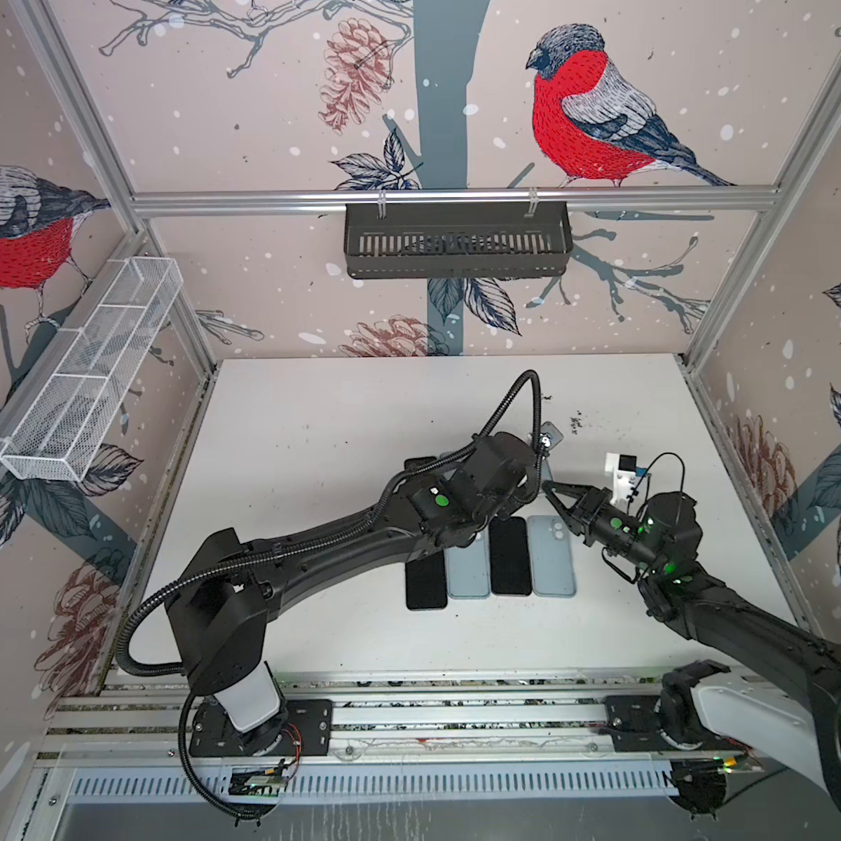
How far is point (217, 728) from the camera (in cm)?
74.1
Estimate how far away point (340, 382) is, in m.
1.234
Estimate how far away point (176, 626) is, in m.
0.463
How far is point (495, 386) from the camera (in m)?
1.222
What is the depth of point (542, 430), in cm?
67.0
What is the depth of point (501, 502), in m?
0.640
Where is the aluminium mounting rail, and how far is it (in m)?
(477, 708), 0.773 m
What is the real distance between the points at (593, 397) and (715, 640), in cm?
65.2
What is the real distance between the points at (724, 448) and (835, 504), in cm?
30.5
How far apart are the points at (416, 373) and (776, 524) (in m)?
0.818
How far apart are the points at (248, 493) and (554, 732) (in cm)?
67.2
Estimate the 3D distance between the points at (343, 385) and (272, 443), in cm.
22.6
